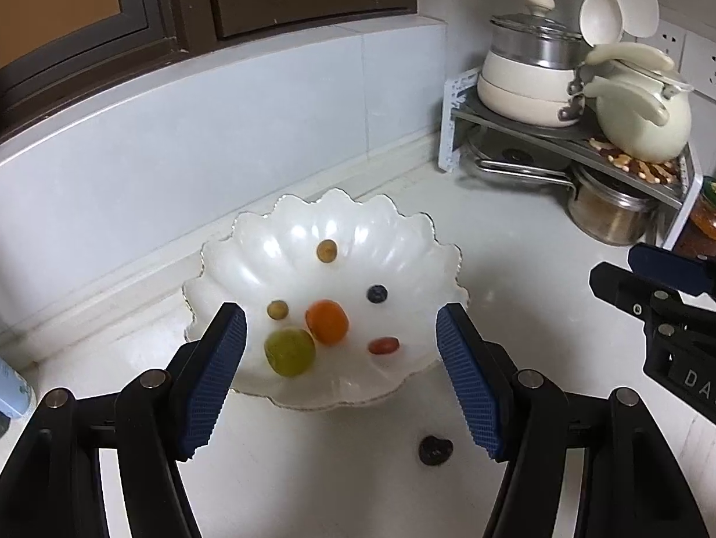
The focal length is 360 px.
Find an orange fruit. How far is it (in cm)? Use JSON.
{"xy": [326, 321], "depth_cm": 33.1}
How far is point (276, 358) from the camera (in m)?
0.300
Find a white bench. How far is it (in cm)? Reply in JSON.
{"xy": [519, 263], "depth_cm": 42.5}
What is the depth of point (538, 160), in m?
0.559
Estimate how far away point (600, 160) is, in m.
0.376
